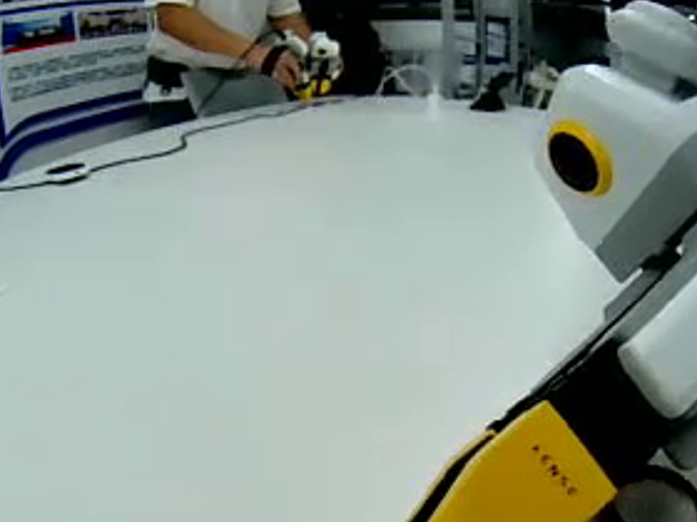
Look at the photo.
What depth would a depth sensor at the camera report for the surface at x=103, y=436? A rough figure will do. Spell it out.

twenty centimetres

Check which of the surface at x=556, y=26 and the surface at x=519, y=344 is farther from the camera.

the surface at x=556, y=26

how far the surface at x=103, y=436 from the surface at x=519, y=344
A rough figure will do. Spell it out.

twenty-one centimetres

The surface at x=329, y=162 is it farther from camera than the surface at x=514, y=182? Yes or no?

yes

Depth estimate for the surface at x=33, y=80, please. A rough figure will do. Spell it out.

one hundred ninety-four centimetres

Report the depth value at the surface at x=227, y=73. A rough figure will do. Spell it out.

one hundred forty-eight centimetres

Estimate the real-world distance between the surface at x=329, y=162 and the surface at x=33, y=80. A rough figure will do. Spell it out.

one hundred ninety-eight centimetres

